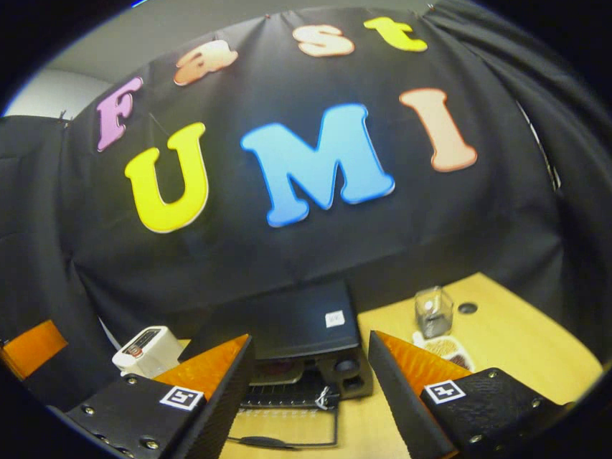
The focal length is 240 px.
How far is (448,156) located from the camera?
1.662 ft

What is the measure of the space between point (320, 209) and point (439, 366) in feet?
1.636

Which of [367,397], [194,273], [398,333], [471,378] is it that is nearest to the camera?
[471,378]

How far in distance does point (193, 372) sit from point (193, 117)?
2.307ft

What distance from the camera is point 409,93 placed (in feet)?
1.594

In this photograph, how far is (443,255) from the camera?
0.564m

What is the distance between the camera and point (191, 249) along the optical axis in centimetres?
60.6

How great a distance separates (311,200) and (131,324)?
76.2cm

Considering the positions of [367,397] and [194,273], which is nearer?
[367,397]

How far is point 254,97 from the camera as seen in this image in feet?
1.707

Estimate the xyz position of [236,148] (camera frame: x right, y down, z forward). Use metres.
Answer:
(-0.180, -0.241, 0.547)

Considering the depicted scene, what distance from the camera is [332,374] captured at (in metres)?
0.290

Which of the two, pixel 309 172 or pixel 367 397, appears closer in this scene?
pixel 367 397

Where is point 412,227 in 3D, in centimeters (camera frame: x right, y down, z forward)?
(27.6, -0.9, 55.2)

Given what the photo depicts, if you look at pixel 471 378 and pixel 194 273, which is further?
pixel 194 273

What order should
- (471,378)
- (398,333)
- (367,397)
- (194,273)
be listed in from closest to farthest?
1. (471,378)
2. (367,397)
3. (398,333)
4. (194,273)

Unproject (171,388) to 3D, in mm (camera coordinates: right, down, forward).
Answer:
(-56, 73, 59)

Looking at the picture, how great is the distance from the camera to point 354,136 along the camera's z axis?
0.522m

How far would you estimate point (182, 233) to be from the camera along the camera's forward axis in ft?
1.952

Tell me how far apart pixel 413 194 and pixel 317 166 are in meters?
0.256

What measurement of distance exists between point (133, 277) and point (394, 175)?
83.9cm

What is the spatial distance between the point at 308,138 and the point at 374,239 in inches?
13.05

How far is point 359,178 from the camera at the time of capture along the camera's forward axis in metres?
0.538
